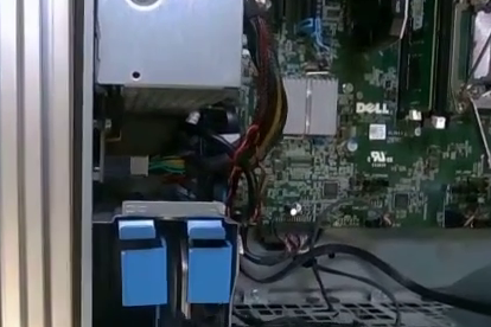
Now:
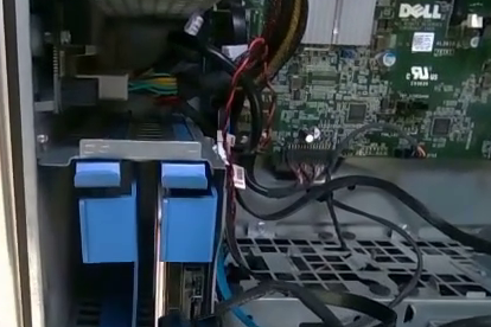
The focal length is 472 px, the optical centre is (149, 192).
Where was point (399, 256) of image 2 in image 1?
[379, 314]
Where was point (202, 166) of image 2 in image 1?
[219, 222]
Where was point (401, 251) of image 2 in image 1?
[381, 311]
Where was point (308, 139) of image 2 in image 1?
[293, 212]
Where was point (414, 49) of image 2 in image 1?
[371, 137]
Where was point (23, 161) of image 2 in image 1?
[81, 220]
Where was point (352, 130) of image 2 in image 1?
[328, 205]
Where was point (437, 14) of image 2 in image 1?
[385, 110]
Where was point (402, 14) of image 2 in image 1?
[359, 110]
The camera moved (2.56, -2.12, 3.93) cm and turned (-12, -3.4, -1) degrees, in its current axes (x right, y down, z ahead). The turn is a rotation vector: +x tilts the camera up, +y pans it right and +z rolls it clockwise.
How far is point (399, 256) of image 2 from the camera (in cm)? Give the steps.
Same point in image 1: (379, 314)
Lens distortion: small
Corrected for the turn = (379, 314) rotated by (12, 3.4, 1) degrees = (405, 219)
Disparity in y = 219 - 256 = -37 px
Pixels from centre = 219 - 192 = 27 px
Depth = (focal length * move down - pixels from centre * move ahead) / disparity = (472 * (-2.12) - 27 * 3.93) / (-37) = (-1000.64 - 106.11) / (-37) = -1106.75 / (-37) = 29.9 cm
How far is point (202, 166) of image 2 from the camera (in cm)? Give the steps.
Same point in image 1: (219, 222)
Lens distortion: small
Corrected for the turn = (219, 222) rotated by (12, 3.4, 1) degrees = (249, 124)
Disparity in x = 249 - 202 = 47 px
Pixels from centre = 249 - 149 = 100 px
Depth = (focal length * move right - pixels from centre * move ahead) / disparity = (472 * 2.56 - 100 * 3.93) / 47 = (1208.32 - 393) / 47 = 815.32 / 47 = 17.3 cm
